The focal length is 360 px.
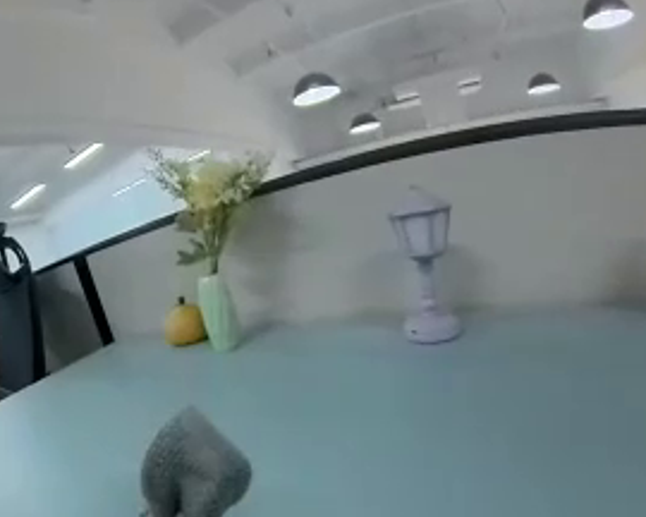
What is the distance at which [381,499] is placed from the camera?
209 millimetres

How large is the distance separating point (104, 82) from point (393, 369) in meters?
3.683

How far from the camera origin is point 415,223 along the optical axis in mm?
443

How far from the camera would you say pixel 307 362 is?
454 millimetres

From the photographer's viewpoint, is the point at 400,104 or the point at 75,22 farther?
the point at 400,104

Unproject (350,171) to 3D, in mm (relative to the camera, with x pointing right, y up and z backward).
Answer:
(44, 133, -582)

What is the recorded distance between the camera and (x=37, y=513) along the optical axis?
0.179m

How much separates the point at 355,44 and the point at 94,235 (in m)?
5.039

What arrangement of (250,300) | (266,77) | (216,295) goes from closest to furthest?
(216,295) → (250,300) → (266,77)

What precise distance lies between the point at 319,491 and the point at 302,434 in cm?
7.6

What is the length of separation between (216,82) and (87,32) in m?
2.127

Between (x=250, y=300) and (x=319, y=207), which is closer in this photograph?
(x=319, y=207)

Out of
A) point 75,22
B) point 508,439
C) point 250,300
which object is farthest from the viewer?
point 75,22

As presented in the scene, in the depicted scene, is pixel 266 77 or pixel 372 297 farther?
pixel 266 77

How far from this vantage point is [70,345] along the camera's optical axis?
0.842 meters

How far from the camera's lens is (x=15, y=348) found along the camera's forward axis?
665mm

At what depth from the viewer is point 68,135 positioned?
2.461m

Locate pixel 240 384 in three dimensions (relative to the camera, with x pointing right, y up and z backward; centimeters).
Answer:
(-9.5, -15.2, -41.3)

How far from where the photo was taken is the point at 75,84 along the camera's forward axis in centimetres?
257.1

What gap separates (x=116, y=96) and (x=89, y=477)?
3708mm

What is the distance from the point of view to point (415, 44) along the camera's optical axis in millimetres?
5409

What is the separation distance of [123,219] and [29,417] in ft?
17.974

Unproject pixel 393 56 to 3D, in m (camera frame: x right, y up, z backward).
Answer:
(1.192, 3.049, -5.627)
